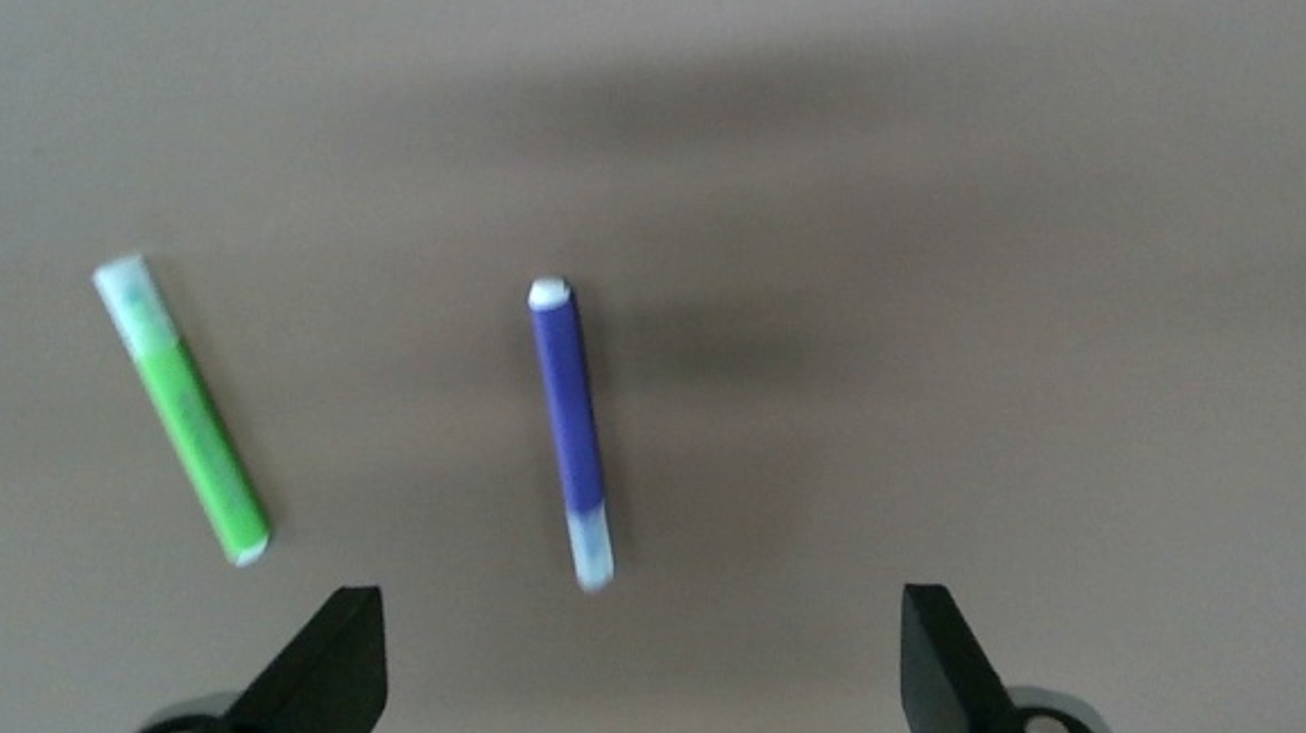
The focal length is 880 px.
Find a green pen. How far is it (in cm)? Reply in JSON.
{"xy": [127, 286], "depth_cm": 32.1}
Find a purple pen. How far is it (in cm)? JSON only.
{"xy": [553, 308], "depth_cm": 31.9}
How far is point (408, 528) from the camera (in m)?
0.37
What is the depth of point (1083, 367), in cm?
33.2
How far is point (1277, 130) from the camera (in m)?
0.30
